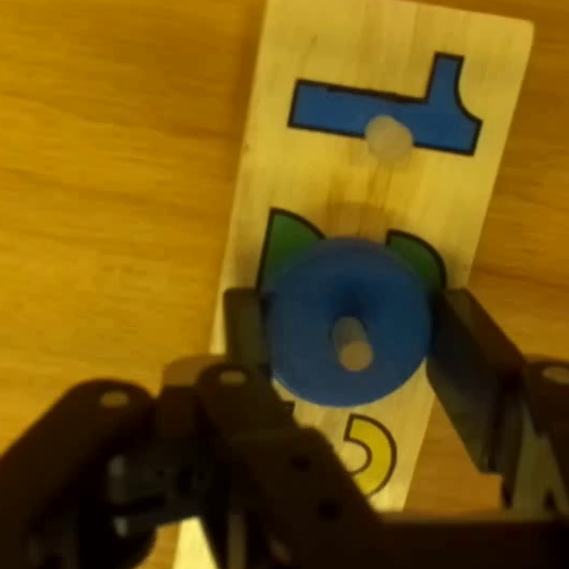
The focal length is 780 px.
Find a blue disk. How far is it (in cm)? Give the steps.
Location: (350, 280)
Edges: (348, 238), (348, 406)
Apparent size = 406 − 238 = 168 px
Real size ≈ 3.7 cm
Depth = focal length × real size ÷ apparent size = 780 × 3.7 ÷ 168 = 17.2 cm
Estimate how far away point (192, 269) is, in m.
0.186
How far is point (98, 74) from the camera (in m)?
0.170
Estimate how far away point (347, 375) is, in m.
0.168
